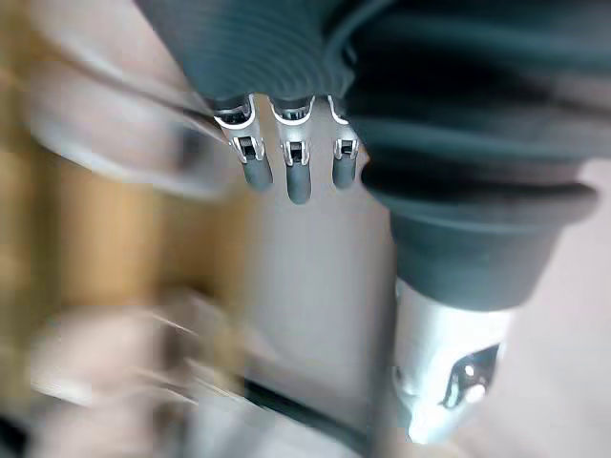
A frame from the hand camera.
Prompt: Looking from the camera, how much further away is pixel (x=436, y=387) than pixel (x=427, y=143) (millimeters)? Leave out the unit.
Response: 44

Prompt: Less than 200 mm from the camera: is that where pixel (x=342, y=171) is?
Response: Yep

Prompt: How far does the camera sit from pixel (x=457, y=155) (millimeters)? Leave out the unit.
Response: 52

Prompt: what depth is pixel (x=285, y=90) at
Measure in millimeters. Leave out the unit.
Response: 61

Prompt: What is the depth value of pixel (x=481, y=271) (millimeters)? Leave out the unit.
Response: 69

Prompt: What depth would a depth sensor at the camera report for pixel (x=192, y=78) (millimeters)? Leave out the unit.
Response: 64

